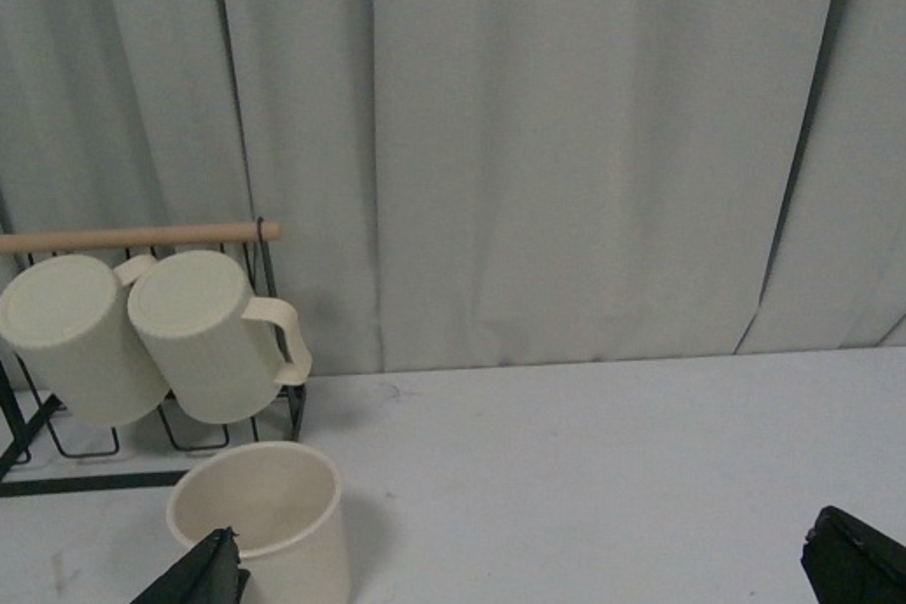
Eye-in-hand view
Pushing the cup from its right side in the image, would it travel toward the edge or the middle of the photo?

the edge

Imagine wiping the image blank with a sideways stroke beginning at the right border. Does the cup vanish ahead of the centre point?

no

